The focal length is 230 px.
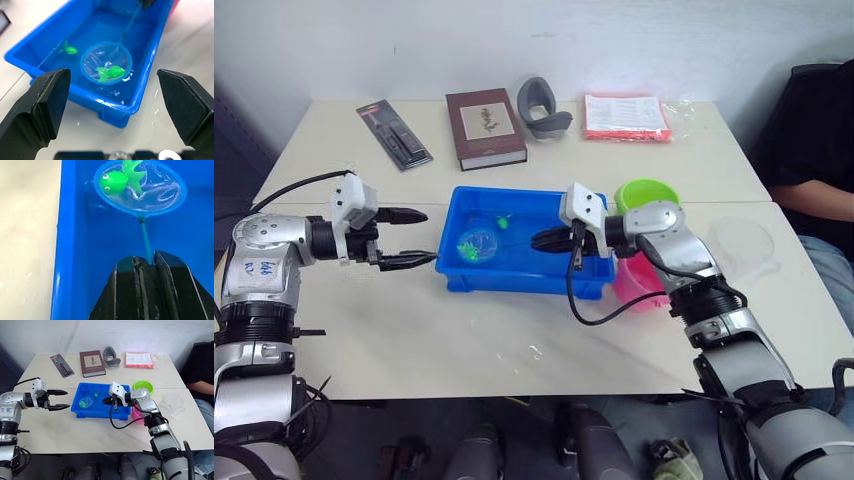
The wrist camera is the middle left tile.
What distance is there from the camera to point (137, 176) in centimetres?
18.4

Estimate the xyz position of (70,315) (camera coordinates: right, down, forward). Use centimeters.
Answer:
(-1.9, 3.9, 12.2)

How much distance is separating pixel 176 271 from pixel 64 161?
163 mm

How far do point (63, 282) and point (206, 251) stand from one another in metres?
0.146

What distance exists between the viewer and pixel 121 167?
18.9cm

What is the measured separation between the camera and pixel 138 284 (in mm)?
67

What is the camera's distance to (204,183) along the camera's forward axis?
25.5 centimetres

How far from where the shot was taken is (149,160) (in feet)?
0.635

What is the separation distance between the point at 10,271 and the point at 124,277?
174 mm

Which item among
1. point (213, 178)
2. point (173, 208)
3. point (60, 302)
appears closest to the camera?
point (60, 302)

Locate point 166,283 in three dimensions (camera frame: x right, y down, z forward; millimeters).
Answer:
(17, 13, 65)

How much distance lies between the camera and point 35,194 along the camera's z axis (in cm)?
27.7

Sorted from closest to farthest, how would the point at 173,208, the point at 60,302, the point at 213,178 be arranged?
the point at 60,302 < the point at 173,208 < the point at 213,178

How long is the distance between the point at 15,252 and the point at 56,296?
122 millimetres

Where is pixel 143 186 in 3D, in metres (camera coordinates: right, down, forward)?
(0.029, -0.042, 0.183)

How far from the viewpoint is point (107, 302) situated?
0.065 metres

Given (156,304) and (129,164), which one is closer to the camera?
(156,304)

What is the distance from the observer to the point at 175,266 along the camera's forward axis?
0.234 ft

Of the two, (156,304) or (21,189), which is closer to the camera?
(156,304)

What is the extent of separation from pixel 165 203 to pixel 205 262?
73 millimetres

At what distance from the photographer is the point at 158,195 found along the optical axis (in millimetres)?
182

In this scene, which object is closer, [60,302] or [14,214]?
[60,302]
